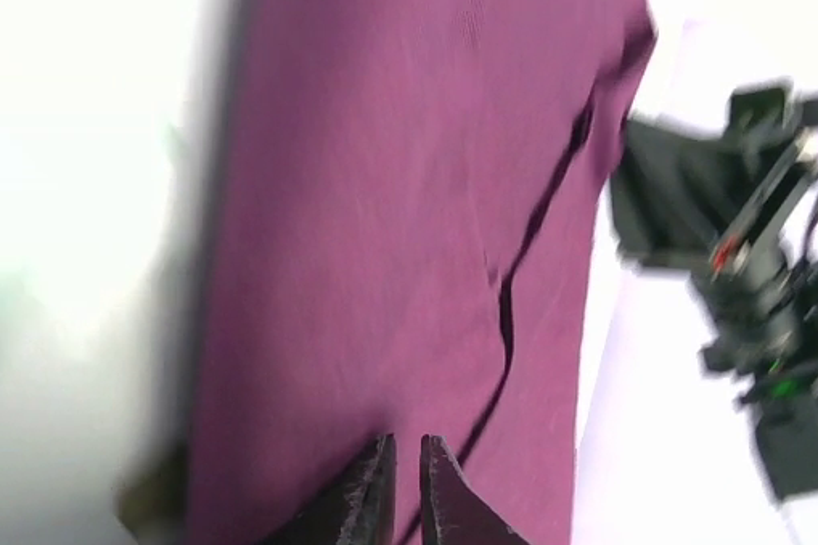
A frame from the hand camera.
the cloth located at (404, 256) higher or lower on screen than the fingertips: higher
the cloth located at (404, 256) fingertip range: 4 cm
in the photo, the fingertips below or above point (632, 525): above
